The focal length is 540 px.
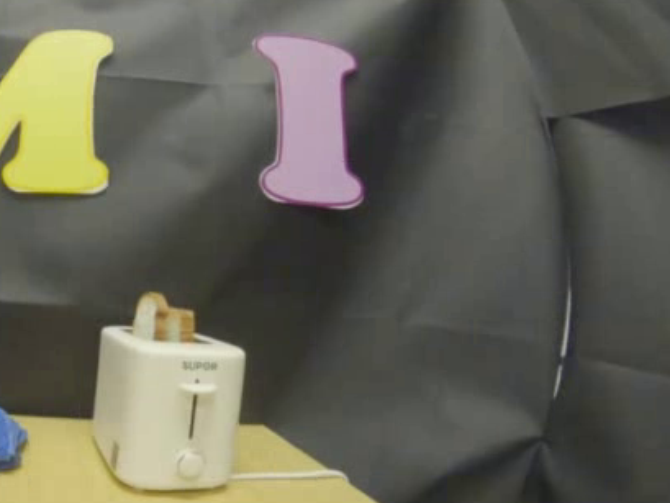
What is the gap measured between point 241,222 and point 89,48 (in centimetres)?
39.3

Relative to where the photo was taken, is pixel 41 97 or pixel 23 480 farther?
pixel 41 97

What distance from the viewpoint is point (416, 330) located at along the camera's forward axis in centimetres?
80.4

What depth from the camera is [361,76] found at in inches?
32.40

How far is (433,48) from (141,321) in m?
0.74

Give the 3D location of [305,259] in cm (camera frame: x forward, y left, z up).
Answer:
(76.6, 4.3, -1.4)

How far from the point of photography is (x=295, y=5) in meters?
0.84

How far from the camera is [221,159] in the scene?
0.74 metres

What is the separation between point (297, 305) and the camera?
2.507 ft

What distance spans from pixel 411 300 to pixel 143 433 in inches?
18.75

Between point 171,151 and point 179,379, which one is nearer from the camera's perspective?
point 179,379

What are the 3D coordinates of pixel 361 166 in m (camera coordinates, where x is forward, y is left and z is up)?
(0.795, -0.049, 0.142)

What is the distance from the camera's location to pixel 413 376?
0.80 metres

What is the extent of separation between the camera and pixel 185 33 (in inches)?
30.60

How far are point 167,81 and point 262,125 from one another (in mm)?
160

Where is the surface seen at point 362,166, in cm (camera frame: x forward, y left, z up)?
(79.6, -5.1, 14.3)

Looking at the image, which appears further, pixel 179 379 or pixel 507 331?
pixel 507 331

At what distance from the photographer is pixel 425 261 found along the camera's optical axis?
81.4 cm

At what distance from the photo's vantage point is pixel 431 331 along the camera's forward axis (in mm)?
808

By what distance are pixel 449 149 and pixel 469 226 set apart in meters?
0.14

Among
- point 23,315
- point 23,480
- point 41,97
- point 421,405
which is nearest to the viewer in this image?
point 23,480

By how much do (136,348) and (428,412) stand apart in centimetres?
50.0

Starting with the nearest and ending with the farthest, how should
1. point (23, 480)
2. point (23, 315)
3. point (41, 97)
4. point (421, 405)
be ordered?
point (23, 480) < point (23, 315) < point (41, 97) < point (421, 405)
